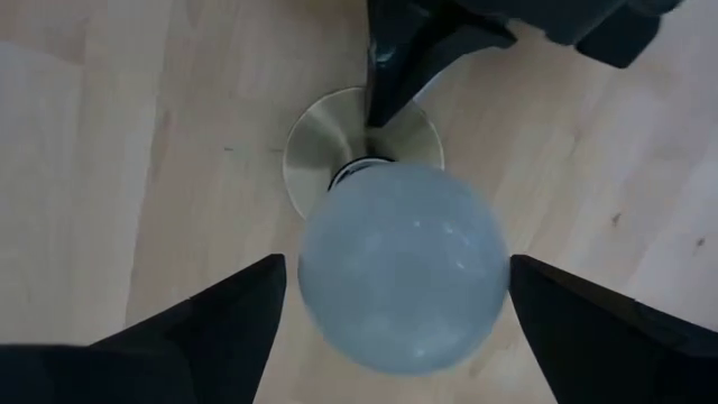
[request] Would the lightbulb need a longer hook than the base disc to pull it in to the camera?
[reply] no
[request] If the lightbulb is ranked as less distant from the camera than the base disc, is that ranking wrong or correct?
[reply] correct
